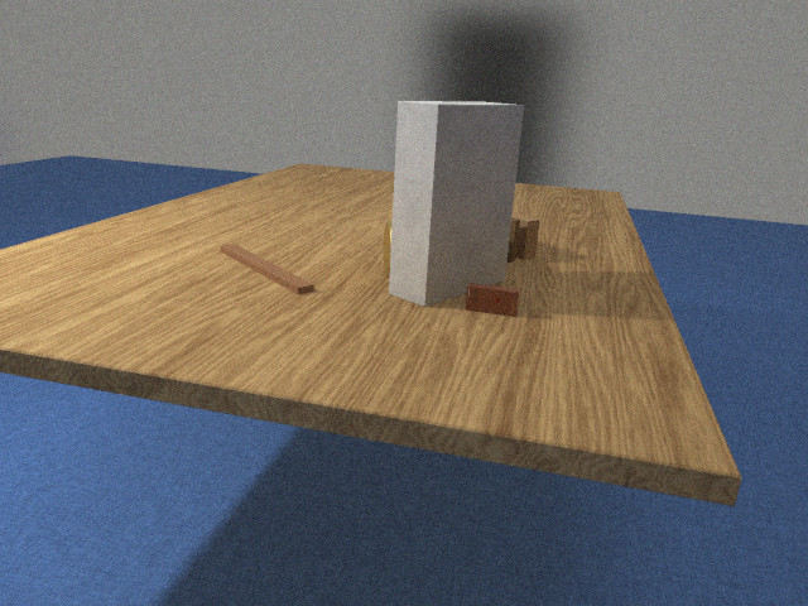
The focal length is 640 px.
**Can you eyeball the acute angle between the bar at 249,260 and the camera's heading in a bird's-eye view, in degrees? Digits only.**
40

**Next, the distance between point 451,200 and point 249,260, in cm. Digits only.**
33.2

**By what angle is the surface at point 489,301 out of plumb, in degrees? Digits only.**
0

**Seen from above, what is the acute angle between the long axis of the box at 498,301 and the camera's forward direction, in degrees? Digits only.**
77

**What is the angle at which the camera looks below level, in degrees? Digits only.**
19

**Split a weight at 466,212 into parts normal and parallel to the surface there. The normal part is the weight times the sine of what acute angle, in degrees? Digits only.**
0

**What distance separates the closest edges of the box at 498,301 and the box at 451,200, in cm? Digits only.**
3.5

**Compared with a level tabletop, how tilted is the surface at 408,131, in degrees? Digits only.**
90

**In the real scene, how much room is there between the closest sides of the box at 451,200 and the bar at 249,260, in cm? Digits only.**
10.2

